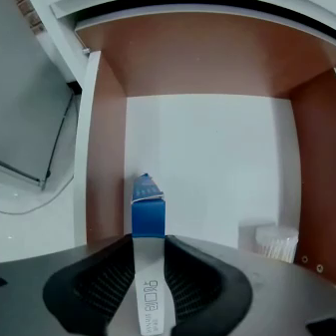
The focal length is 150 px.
(1) The open drawer seen at (109, 151) is less than 100 millimeters from camera, true? Reply YES or NO.
Solution: NO
(2) How far away from the viewer does the small slim box seen at (147, 206) sit?
Solution: 102 millimeters
(3) Where along the depth axis is the small white tub seen at (268, 242), counting from the camera?
Solution: 168 millimeters
(4) I'd like to know which is nearer the camera: pixel (81, 226) or pixel (26, 72).
Solution: Pixel (81, 226)
(5) What is the Euclidean distance between the small white tub seen at (268, 242) and the open drawer seen at (109, 151)?
Solution: 223 millimeters
(6) Let me know the depth of pixel (39, 124).
Solution: 459 millimeters
(7) Depth to pixel (234, 106), please.
Solution: 213 millimeters
(8) Tell me how far into the scene pixel (137, 163) sits, measured from the camera.
Solution: 204 millimeters
